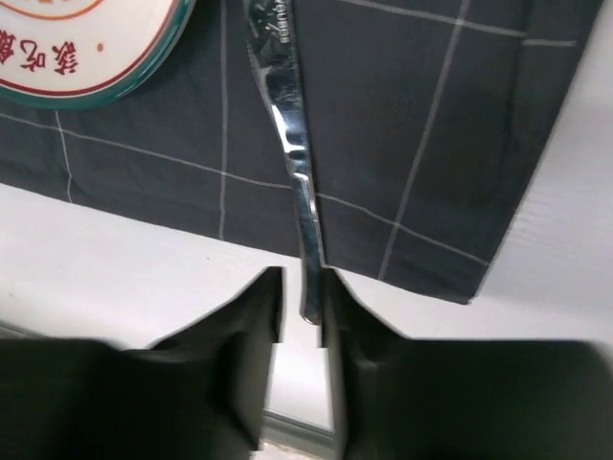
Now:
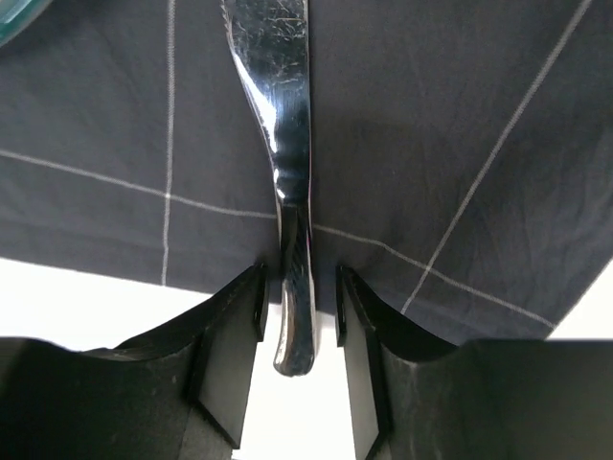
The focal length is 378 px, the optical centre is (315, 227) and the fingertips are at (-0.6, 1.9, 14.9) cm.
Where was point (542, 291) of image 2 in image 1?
[474, 235]
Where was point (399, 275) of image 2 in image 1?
[377, 231]
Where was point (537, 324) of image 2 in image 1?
[476, 264]
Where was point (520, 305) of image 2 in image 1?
[461, 248]
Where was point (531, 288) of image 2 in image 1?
[466, 234]
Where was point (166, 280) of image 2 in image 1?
[223, 236]
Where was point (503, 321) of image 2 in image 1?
[451, 263]
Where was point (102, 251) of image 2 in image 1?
[184, 213]
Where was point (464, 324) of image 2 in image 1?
[424, 268]
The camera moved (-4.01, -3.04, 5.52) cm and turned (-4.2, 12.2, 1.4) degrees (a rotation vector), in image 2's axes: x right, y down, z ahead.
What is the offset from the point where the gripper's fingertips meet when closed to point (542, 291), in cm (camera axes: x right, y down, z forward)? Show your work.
Match in image 1: (474, 235)
Lens distortion: small
Corrected for the turn = (474, 235) rotated by (4.2, -12.2, -1.4) degrees = (386, 205)
Shift in x = 386 − 542 = -156 px
Pixels from centre = 386 − 315 = 71 px
Depth = (focal length × move right − pixels from centre × move ahead) / shift = (378 × (-4.01) − 71 × 5.52) / (-156) = (-1515.78 − 391.92) / (-156) = -1907.7 / (-156) = 12.2 cm
Right of the camera ≈ 7.5 cm
Down from the camera ≈ 2.1 cm
From the fingertips = (right, down, depth) − fingertips = (7.5, 2.1, 12.2) − (-0.6, 1.9, 14.9) = (8.1, 0.2, -2.7) cm
Between the fingers? no
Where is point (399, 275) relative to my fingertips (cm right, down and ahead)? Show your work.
Match in image 1: (377, 231)
Lens distortion: small
Corrected for the turn = (377, 231) rotated by (4.2, -12.2, -1.4) degrees = (296, 203)
Shift in x = 296 − 399 = -103 px
Pixels from centre = 296 − 315 = -19 px
Depth = (focal length × move right − pixels from centre × move ahead) / shift = (378 × (-4.01) − (-19) × 5.52) / (-103) = (-1515.78 − (-104.88)) / (-103) = -1410.9 / (-103) = 13.7 cm
Right of the camera = (x − centre x) × depth / focal length = (399 − 315) × 13.7 / 378 = 3.0 cm
Down from the camera = (y − centre y) × depth / focal length = (275 − 227) × 13.7 / 378 = 1.7 cm
From the fingertips = (right, down, depth) − fingertips = (3.0, 1.7, 13.7) − (-0.6, 1.9, 14.9) = (3.6, -0.2, -1.2) cm
Between the fingers? maybe
